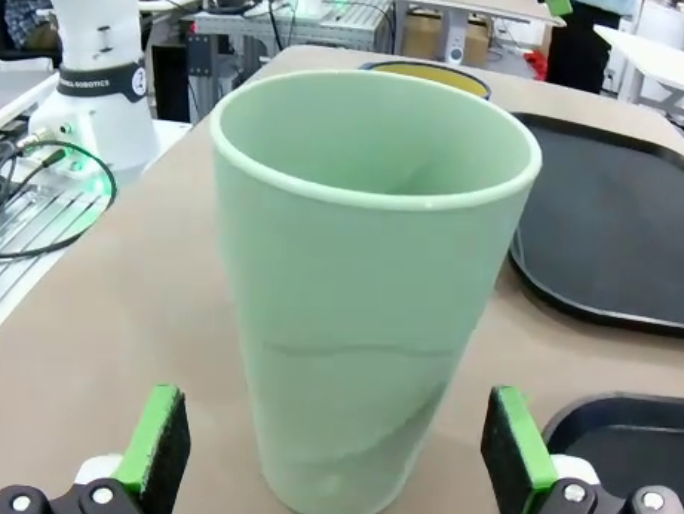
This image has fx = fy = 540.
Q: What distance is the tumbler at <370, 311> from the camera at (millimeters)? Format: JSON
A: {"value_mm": 121}
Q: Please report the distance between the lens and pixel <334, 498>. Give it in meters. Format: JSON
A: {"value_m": 0.191}
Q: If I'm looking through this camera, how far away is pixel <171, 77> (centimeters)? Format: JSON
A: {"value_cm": 218.3}
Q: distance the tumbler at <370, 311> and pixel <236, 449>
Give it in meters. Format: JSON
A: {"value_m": 0.145}
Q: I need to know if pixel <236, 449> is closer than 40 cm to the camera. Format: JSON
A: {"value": true}
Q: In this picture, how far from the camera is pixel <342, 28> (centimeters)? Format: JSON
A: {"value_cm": 156.7}
